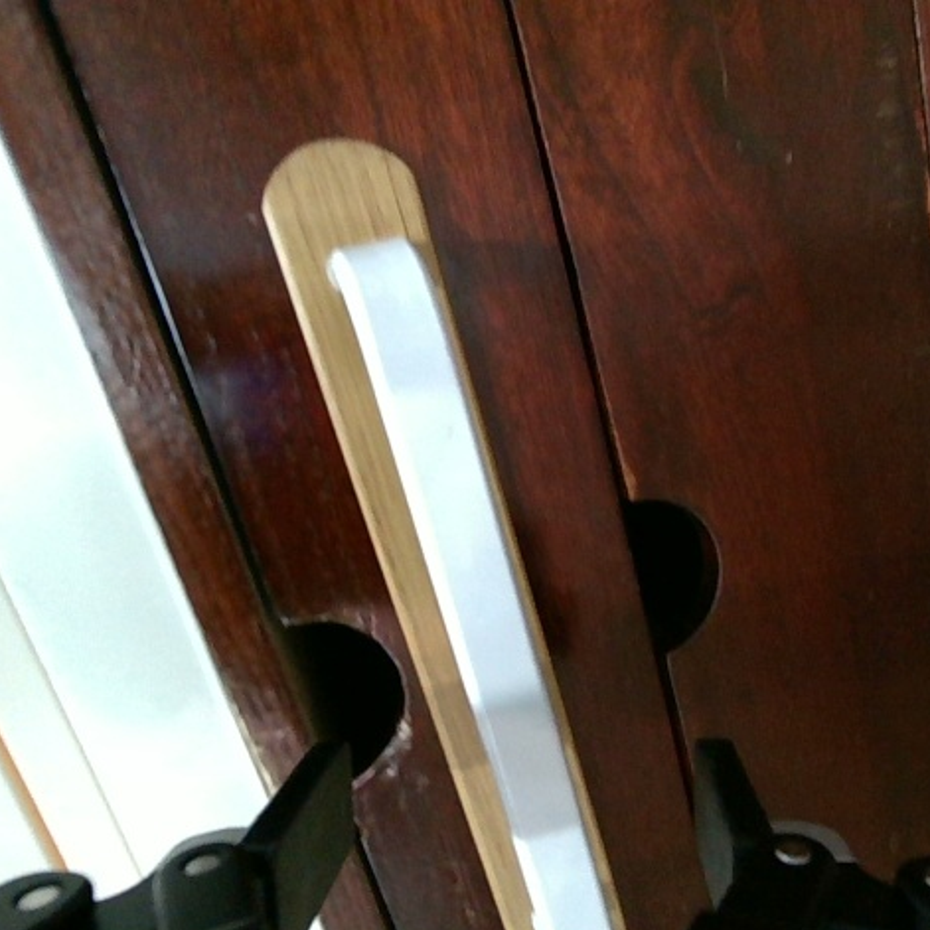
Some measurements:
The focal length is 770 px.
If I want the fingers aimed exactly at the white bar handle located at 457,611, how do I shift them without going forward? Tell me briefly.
Roughly 0.8 centimetres to the left and 3.4 centimetres up.

